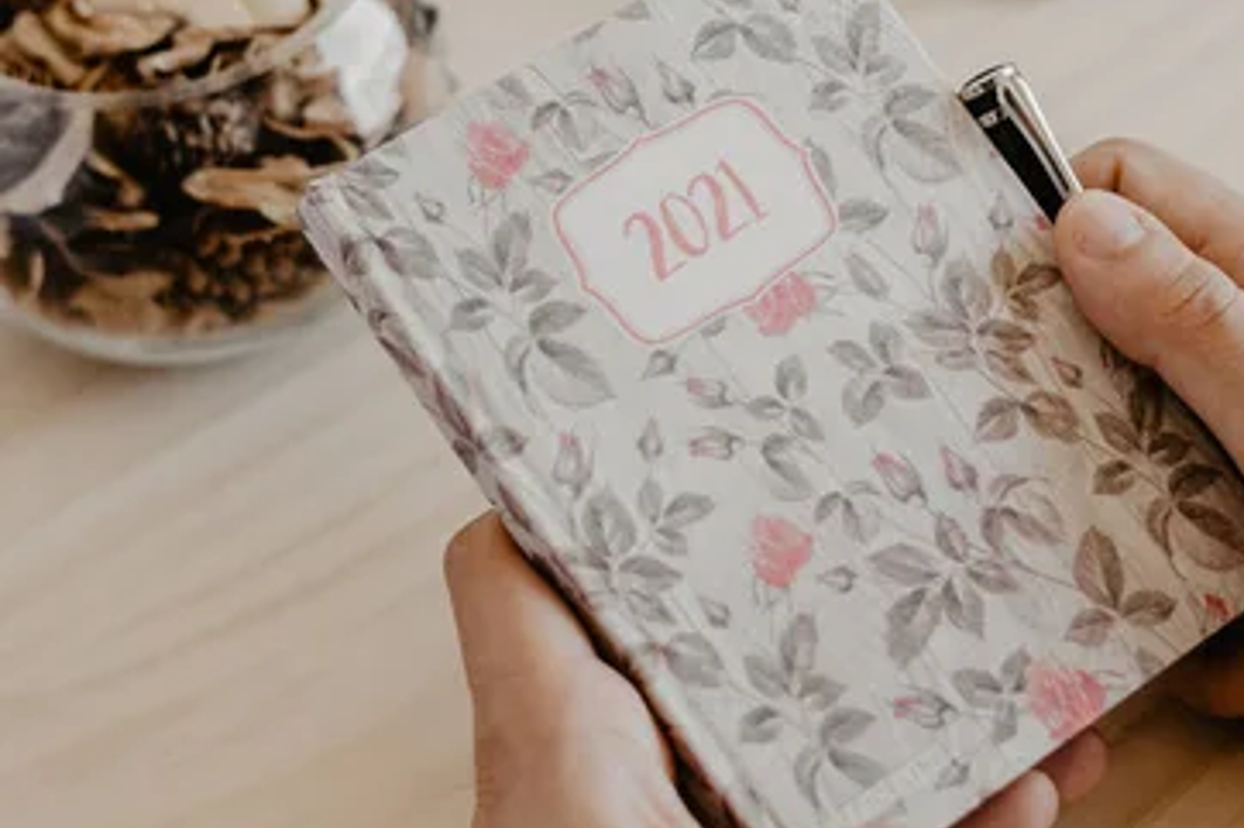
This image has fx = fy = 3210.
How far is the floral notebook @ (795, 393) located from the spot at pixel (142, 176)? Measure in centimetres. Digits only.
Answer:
15
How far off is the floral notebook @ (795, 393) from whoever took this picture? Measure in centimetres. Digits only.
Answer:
59
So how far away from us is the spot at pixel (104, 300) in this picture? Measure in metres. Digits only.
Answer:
0.67
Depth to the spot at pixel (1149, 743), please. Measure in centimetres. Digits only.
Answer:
62
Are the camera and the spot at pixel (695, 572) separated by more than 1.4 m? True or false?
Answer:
false
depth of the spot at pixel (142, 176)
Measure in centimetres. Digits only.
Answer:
64
